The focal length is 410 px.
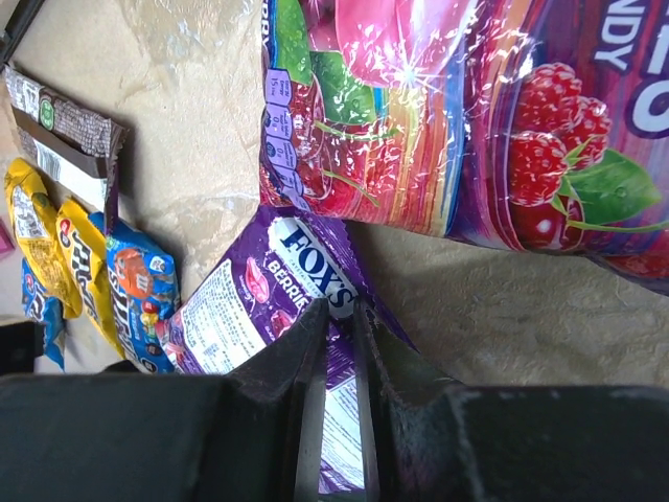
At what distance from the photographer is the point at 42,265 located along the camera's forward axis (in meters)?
0.32

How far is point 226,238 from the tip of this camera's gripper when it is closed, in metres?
0.08

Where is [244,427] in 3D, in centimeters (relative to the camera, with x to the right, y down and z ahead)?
(-1.1, 1.8, 4.4)

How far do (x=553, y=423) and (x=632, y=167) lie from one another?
0.175ft

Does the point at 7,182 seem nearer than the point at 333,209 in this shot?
No

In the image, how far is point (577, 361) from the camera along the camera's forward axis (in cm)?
11.8

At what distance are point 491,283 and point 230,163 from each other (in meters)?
0.12

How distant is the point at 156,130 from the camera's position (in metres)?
0.20

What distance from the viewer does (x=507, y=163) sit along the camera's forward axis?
0.249 feet

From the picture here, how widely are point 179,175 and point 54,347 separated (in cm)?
35.5

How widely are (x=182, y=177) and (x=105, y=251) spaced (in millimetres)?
109

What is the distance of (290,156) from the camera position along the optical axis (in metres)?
0.11

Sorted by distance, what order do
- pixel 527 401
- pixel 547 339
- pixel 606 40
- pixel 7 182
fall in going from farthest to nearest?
pixel 7 182, pixel 547 339, pixel 606 40, pixel 527 401

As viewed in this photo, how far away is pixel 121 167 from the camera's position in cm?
23.1

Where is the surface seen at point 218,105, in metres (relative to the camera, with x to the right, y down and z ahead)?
(-0.050, -0.061, 0.164)

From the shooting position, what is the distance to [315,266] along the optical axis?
0.469 ft

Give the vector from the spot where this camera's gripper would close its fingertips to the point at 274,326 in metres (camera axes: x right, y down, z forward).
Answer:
(-0.025, 0.008, 0.007)

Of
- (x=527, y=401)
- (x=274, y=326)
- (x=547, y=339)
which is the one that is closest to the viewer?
(x=527, y=401)

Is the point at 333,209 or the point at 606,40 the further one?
the point at 333,209

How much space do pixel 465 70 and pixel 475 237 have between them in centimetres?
3.6

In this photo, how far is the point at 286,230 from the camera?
0.14 meters

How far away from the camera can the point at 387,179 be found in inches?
3.67

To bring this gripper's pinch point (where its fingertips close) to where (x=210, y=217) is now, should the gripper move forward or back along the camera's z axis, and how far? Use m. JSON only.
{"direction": "forward", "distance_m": 0.049}

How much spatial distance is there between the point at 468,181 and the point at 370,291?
0.07m

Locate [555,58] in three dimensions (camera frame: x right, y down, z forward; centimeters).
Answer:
(3.4, -3.2, 6.6)

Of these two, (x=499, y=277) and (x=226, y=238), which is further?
(x=226, y=238)

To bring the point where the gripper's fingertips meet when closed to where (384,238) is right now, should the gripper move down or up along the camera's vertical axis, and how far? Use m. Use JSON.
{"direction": "up", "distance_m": 0.024}
